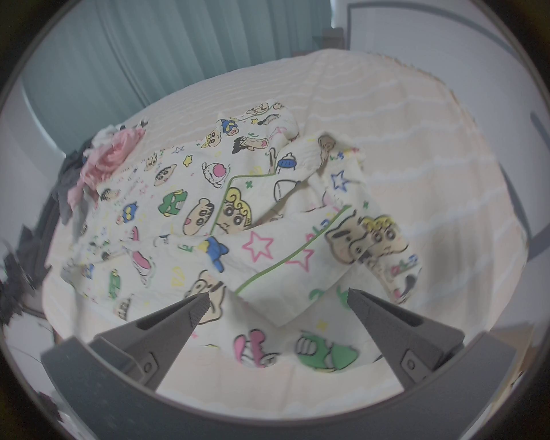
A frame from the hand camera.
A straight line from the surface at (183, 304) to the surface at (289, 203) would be 12.7 cm long.
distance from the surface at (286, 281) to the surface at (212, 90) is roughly 76.7 cm
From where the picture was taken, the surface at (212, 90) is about 48.3 cm away.
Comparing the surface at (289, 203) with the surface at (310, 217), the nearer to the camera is the surface at (310, 217).
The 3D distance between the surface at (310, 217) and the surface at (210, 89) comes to 77.5 cm.
